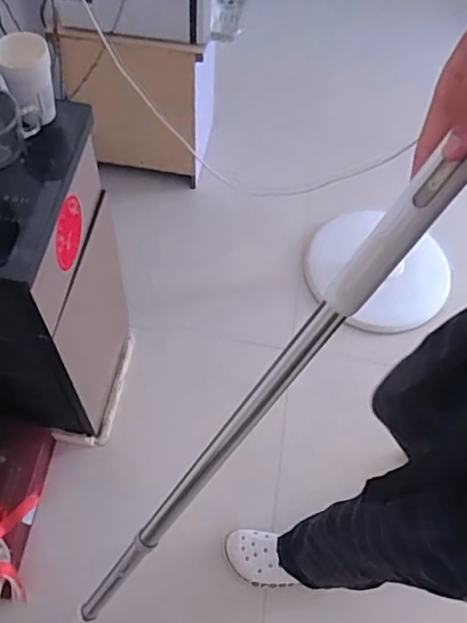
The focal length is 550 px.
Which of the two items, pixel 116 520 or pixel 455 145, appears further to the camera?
pixel 116 520

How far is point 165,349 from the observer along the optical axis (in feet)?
4.74

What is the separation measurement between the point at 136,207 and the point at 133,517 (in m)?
0.86

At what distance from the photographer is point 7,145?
0.80 meters

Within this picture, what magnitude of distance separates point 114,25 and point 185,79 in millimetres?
192

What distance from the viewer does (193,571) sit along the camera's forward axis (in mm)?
1302

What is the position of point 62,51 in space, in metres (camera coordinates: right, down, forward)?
(-0.396, -0.588, 1.291)

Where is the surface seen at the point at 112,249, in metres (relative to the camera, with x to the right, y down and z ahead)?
(-0.354, -0.171, 1.583)

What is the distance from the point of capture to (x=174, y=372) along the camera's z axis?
1447mm

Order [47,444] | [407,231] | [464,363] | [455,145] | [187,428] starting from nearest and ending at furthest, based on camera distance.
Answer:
[455,145]
[407,231]
[464,363]
[47,444]
[187,428]

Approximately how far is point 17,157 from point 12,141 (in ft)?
0.08

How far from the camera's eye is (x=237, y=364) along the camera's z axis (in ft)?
4.95

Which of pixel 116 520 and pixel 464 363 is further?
pixel 116 520

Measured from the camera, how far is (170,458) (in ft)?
4.62

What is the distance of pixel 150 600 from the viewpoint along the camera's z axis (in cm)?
123.8

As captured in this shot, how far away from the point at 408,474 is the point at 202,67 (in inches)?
42.50

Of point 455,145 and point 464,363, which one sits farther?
point 464,363

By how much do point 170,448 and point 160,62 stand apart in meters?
0.92

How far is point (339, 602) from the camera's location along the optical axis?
1.31m

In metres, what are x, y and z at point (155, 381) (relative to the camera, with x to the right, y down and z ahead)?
(-0.208, 0.188, 1.418)

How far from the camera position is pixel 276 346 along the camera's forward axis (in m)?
1.54

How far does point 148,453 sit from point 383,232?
44.90 inches

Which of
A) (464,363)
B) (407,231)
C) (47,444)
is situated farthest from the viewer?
(47,444)
